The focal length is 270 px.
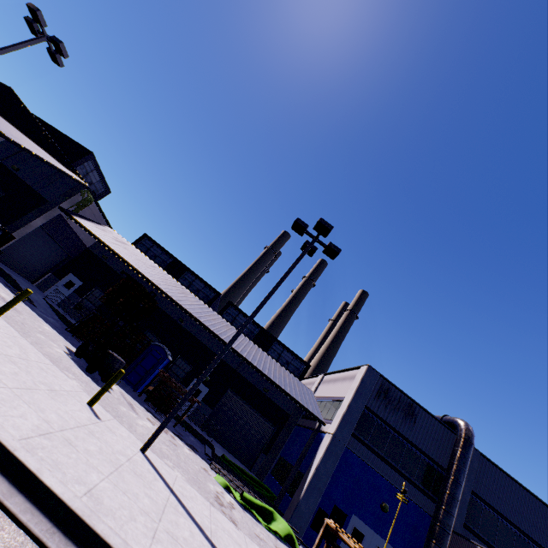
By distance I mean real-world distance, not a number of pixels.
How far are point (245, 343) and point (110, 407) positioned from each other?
42.1 feet

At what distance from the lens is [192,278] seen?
29406 mm

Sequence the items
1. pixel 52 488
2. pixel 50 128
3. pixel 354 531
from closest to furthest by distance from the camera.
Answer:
pixel 52 488 < pixel 354 531 < pixel 50 128

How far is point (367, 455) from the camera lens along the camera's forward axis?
16.5m

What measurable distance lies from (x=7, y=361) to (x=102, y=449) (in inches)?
121

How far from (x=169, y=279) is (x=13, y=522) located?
2175 cm

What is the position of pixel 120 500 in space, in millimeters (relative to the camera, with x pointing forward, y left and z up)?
(4824, 2706, -3988)

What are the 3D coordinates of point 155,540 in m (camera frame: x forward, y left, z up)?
(4.55, 1.97, -4.43)

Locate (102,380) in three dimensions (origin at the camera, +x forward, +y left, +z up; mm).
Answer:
(12477, 7817, -4854)

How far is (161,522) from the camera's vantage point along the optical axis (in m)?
5.20

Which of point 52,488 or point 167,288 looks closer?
point 52,488

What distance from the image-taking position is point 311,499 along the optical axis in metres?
14.8

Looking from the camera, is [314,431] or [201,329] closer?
[314,431]

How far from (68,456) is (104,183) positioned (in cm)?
2725

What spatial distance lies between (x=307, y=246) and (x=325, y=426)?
1328cm

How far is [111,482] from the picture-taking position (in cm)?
514

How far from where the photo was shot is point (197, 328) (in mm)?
24375

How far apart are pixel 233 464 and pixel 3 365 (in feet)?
45.4

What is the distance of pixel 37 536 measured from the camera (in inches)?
130

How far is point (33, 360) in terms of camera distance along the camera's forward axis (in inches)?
308

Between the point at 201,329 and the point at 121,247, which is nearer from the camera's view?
the point at 121,247

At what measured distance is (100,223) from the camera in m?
24.5

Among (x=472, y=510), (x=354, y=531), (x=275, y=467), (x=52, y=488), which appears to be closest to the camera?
(x=52, y=488)
